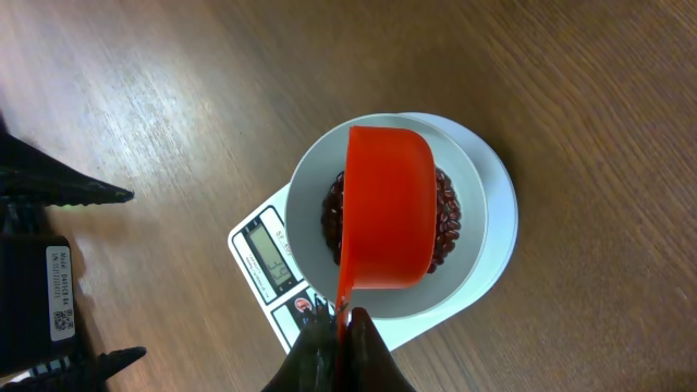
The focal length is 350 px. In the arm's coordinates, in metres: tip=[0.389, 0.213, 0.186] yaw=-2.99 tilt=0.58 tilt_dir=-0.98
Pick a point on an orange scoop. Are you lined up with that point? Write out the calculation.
Orange scoop: pixel (388, 237)
Where the gripper would land: (412, 261)
Gap right in the picture ~ 0.011 m, after correcting for the viewing angle (in raw pixels, the point is left of the landing spot)
Gap up in the picture ~ 0.023 m
Picture right, in the arm's axes = (cos(yaw), sin(yaw)) = (cos(-2.99), sin(-2.99)) = (-0.989, -0.151)
Picture up, in the arm's axes = (-sin(yaw), cos(yaw)) = (0.151, -0.989)
Move = gap right * picture right + gap up * picture up = 0.011 * (-0.989, -0.151) + 0.023 * (0.151, -0.989) = (-0.007, -0.024) m
Goal = tip + move = (0.389, 0.213) + (-0.007, -0.024) = (0.382, 0.189) m
Distance to move = sqrt((-0.007)**2 + (-0.024)**2) = 0.025 m
Lined up (within 0.02 m)? 0.025 >= 0.02, so no
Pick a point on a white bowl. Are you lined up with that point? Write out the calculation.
White bowl: pixel (388, 304)
Where the gripper would land: (412, 261)
Gap right in the picture ~ -0.009 m
Gap up in the picture ~ -0.021 m
Picture right, in the arm's axes = (cos(yaw), sin(yaw)) = (cos(-2.99), sin(-2.99)) = (-0.989, -0.151)
Picture up, in the arm's axes = (-sin(yaw), cos(yaw)) = (0.151, -0.989)
Move = gap right * picture right + gap up * picture up = -0.009 * (-0.989, -0.151) + (-0.021) * (0.151, -0.989) = (0.006, 0.022) m
Goal = tip + move = (0.389, 0.213) + (0.006, 0.022) = (0.395, 0.235) m
Distance to move = sqrt(0.006**2 + 0.022**2) = 0.023 m
Lined up (within 0.02 m)? 0.023 >= 0.02, so no
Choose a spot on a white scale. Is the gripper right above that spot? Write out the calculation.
White scale: pixel (257, 241)
Where the gripper would land: (412, 261)
Gap right in the picture ~ -0.131 m
Gap up in the picture ~ 0.014 m
Picture right, in the arm's axes = (cos(yaw), sin(yaw)) = (cos(-2.99), sin(-2.99)) = (-0.989, -0.151)
Picture up, in the arm's axes = (-sin(yaw), cos(yaw)) = (0.151, -0.989)
Move = gap right * picture right + gap up * picture up = -0.131 * (-0.989, -0.151) + 0.014 * (0.151, -0.989) = (0.132, 0.006) m
Goal = tip + move = (0.389, 0.213) + (0.132, 0.006) = (0.521, 0.219) m
Distance to move = sqrt(0.132**2 + 0.006**2) = 0.132 m
Lined up (within 0.02 m)? 0.132 >= 0.02, so no
